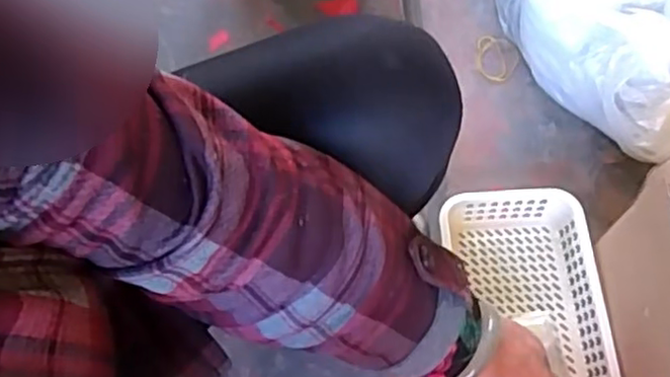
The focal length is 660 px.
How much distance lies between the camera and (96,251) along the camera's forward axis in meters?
0.278

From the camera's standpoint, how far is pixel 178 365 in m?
0.446

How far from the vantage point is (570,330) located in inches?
23.29

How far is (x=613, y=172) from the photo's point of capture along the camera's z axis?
2.128 ft

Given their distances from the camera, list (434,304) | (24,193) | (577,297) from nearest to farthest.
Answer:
(24,193) < (434,304) < (577,297)

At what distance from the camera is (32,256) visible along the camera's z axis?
0.259 metres

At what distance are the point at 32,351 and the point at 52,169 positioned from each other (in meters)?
0.065

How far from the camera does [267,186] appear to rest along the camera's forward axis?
32.1 centimetres

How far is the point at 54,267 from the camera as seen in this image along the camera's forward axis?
27.1 centimetres

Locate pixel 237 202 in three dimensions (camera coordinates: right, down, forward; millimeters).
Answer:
(-45, 5, 309)

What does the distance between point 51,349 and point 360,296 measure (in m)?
0.181

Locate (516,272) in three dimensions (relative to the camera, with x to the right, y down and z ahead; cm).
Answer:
(17.1, 7.7, 62.0)

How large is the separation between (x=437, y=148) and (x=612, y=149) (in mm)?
311

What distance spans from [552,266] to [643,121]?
0.524 ft

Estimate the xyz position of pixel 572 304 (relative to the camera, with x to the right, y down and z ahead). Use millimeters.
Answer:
(215, 103, 597)

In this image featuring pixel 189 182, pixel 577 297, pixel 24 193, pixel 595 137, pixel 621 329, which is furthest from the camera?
pixel 595 137

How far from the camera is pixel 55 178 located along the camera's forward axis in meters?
0.234

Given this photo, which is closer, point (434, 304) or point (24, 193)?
point (24, 193)

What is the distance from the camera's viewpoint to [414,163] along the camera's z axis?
1.421 ft

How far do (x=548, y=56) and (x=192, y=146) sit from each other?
432 mm

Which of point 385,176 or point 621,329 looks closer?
point 385,176

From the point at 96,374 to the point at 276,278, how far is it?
0.321ft
